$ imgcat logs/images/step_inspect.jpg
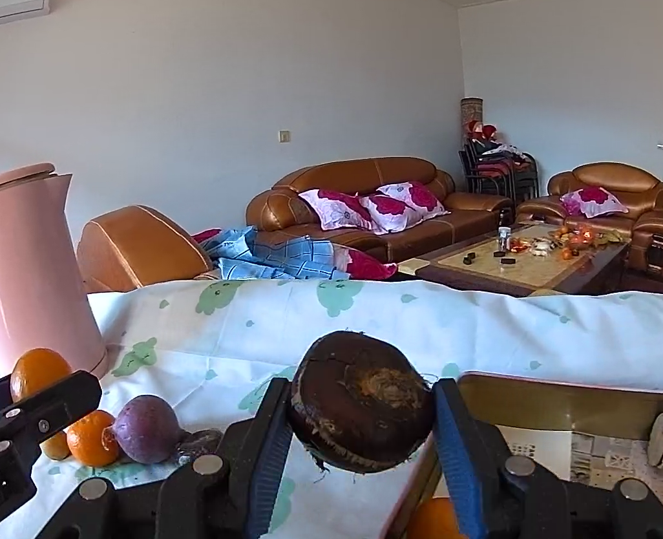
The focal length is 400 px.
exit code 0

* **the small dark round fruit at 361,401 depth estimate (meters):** 0.100
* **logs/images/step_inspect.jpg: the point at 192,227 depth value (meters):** 2.571
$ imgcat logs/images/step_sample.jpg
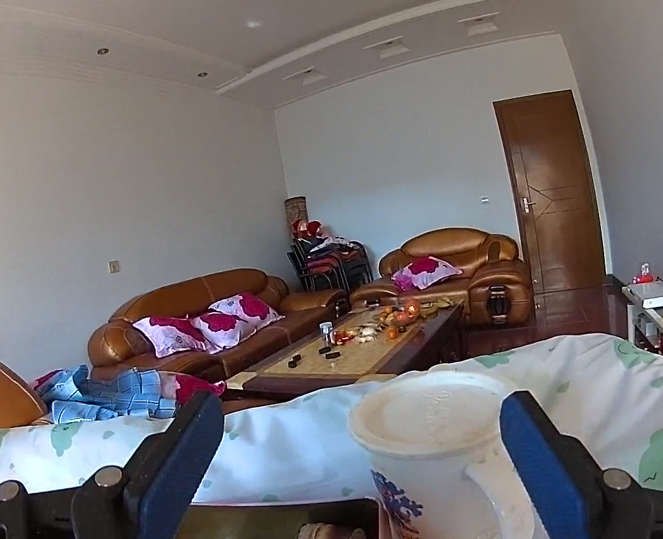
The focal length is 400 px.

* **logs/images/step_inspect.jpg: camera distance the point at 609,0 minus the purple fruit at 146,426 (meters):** 2.397
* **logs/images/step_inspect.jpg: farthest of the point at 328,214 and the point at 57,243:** point at 328,214
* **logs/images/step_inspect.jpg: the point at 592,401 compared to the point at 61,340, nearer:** point at 592,401
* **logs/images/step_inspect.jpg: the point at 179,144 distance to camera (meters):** 2.416
